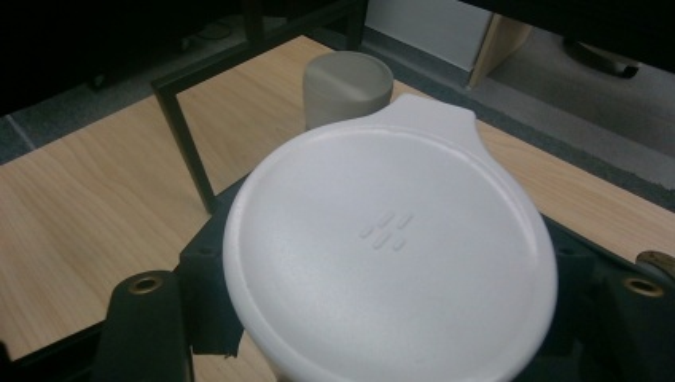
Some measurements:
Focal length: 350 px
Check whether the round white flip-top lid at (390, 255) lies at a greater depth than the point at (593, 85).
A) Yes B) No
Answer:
B)
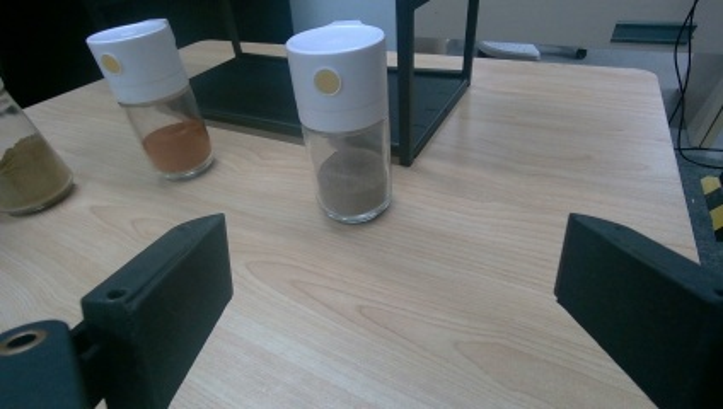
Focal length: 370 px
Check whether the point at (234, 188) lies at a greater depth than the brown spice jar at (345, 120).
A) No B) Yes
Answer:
B)
